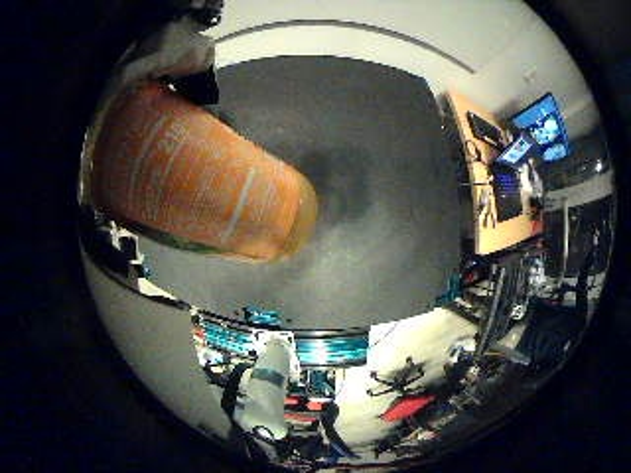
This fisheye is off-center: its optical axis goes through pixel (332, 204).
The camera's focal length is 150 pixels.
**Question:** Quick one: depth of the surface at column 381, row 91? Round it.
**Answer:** 18 inches

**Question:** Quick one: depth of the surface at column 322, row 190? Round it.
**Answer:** 14 inches

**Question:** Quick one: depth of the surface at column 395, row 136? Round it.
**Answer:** 16 inches

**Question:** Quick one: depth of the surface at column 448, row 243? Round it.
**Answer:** 14 inches

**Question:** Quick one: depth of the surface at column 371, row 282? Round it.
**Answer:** 13 inches

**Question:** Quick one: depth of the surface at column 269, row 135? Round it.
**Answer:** 14 inches

